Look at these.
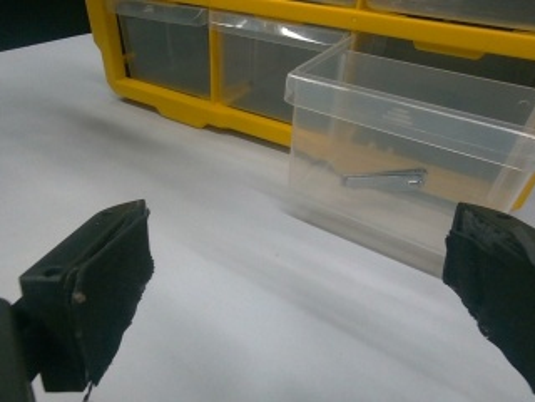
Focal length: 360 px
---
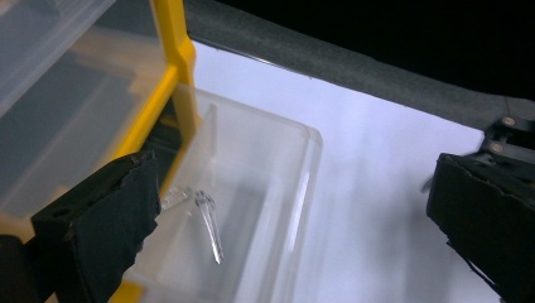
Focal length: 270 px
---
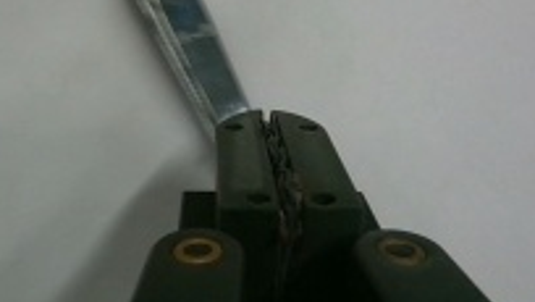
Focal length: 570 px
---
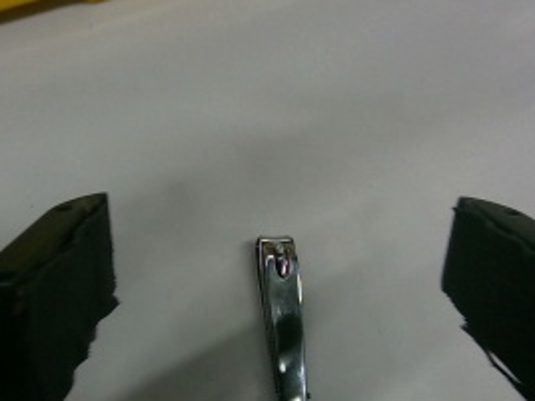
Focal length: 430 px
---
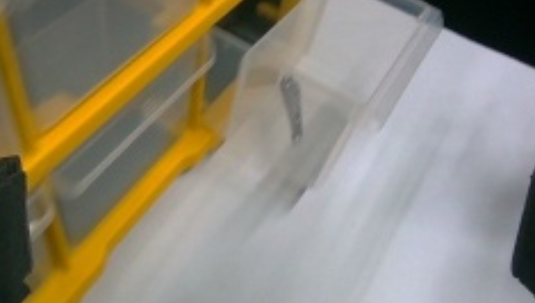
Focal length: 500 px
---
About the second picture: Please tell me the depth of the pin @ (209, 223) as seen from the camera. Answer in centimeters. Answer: 24.6cm.
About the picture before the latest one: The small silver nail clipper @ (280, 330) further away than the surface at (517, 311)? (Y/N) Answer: Y.
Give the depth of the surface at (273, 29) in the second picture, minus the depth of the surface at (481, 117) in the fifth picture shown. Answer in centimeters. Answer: 86.6cm.
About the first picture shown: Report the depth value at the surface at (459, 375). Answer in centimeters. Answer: 16.8cm.
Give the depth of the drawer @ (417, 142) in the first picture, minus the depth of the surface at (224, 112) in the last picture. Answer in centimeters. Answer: -13.6cm.
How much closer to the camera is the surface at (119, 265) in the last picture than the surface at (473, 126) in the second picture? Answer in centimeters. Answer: 90.8cm.
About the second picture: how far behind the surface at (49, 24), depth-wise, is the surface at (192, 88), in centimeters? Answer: 11.3cm.
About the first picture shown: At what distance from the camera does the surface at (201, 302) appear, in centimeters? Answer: 19.2cm.
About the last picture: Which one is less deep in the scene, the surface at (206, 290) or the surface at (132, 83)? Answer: The surface at (132, 83).
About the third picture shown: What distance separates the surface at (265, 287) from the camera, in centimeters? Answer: 7.8cm.
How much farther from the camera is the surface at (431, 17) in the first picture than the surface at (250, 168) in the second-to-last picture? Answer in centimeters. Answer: 6.3cm.
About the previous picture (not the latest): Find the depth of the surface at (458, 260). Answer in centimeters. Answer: 9.4cm.
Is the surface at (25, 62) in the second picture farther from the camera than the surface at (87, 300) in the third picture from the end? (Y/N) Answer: N.
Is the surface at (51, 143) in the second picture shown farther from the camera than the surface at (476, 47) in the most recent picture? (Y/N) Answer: N.
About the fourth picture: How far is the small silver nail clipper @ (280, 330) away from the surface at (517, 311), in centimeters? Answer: 7.0cm.
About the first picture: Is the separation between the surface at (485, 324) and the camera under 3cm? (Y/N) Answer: N.
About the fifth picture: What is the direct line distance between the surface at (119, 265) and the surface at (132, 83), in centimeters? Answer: 12.1cm.
